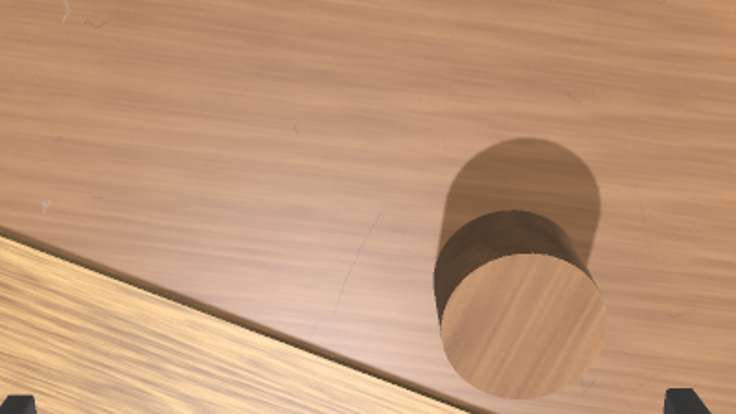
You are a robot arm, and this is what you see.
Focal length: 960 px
[INFO] the cylinder seen at column 517, row 306 z-depth: 23.1 centimeters
[INFO] measured distance the cylinder seen at column 517, row 306 to pixel column 560, row 103: 5.2 centimeters
[INFO] pixel column 236, row 354 camera distance: 26.4 centimeters
[INFO] spatial distance pixel column 363, row 354 to pixel column 400, row 258: 3.1 centimeters
[INFO] measured depth of pixel column 91, row 13: 23.1 centimeters
